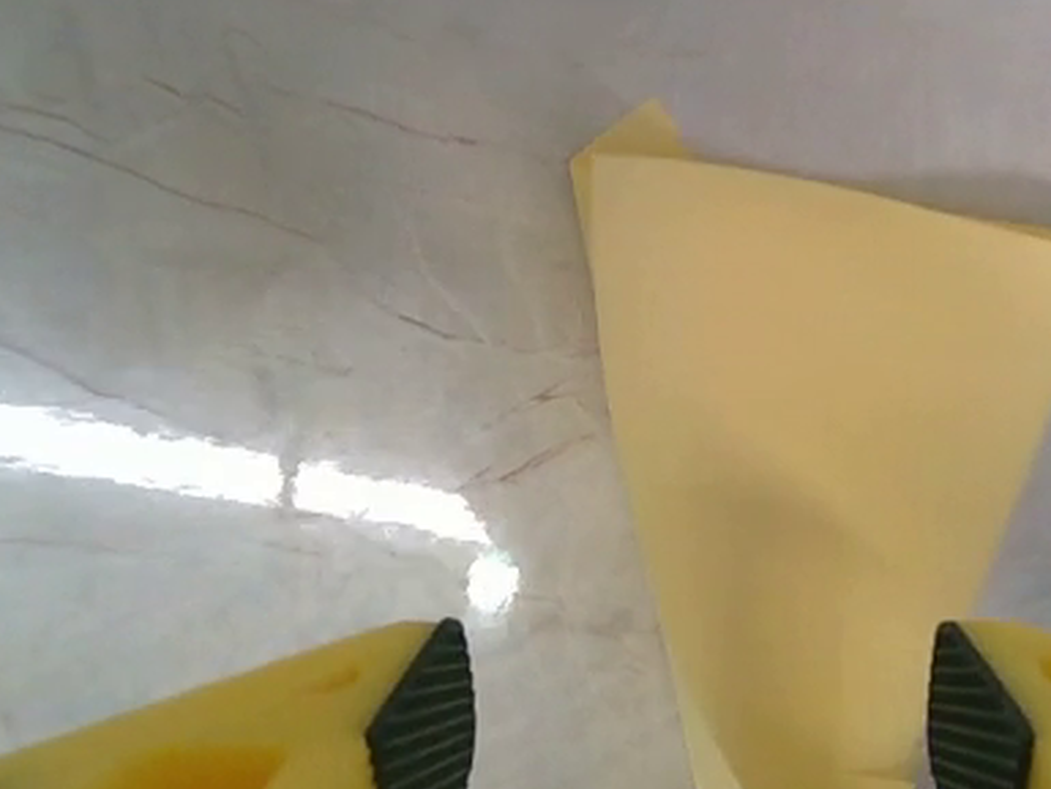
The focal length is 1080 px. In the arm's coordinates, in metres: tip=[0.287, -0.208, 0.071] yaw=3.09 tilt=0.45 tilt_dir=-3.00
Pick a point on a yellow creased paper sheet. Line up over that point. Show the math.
Yellow creased paper sheet: pixel (833, 361)
Going straight down, the gripper lands at: (515, 409)
Gap right in the picture ~ 0.046 m
Gap up in the picture ~ -0.003 m
Picture right, in the arm's axes = (cos(yaw), sin(yaw)) = (cos(3.09), sin(3.09)) = (-0.999, 0.052)
Picture up, in the arm's axes = (-sin(yaw), cos(yaw)) = (-0.052, -0.999)
Move = gap right * picture right + gap up * picture up = 0.046 * (-0.999, 0.052) + (-0.003) * (-0.052, -0.999) = (-0.046, 0.005) m
New position = tip + move = (0.287, -0.208) + (-0.046, 0.005) = (0.241, -0.203) m
Distance to move = sqrt((-0.046)**2 + 0.005**2) = 0.046 m
Lined up before the move (within 0.02 m)? 0.046 >= 0.02, so no
